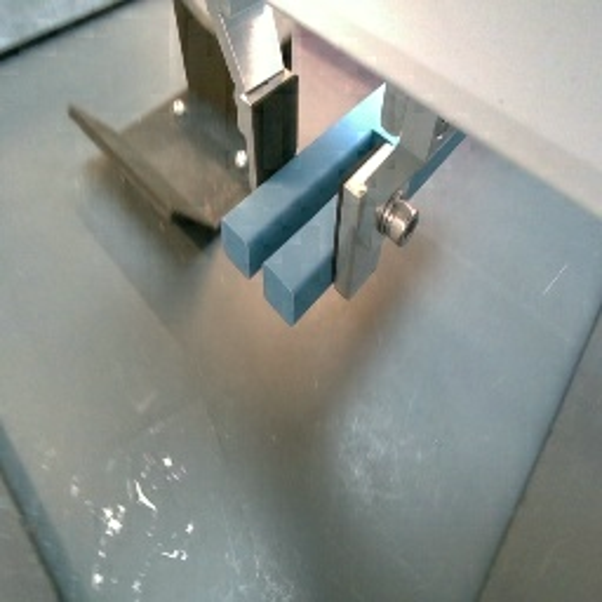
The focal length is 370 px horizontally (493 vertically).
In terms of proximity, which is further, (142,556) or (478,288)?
(478,288)

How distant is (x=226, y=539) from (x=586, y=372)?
19.4 centimetres

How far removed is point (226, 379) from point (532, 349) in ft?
0.578

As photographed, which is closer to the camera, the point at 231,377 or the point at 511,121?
the point at 511,121

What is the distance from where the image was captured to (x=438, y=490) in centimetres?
17.6

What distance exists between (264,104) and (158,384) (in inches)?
5.10

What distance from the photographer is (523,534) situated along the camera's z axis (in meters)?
0.156

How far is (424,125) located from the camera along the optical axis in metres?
0.098

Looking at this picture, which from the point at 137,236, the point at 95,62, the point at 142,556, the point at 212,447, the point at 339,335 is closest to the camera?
the point at 142,556

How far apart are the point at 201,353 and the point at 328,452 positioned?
8.2 cm

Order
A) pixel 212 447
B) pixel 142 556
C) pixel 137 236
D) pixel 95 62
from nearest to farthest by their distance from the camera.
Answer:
pixel 142 556, pixel 212 447, pixel 137 236, pixel 95 62

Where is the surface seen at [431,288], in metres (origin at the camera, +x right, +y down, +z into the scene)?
(0.087, -0.006, 0.232)

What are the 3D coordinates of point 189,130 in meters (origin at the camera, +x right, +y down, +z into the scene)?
(-0.084, -0.103, 0.294)

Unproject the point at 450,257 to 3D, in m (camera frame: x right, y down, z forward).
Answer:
(0.104, -0.022, 0.243)

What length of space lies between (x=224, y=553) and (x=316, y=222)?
0.386 feet

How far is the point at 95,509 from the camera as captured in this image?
0.563 feet

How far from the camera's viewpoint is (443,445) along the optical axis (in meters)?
0.186

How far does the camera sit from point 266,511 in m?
0.172

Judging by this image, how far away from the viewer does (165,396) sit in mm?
198

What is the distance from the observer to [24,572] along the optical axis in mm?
147

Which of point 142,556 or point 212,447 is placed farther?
point 212,447

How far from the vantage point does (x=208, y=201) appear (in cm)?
25.7

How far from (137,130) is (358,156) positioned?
21.5cm
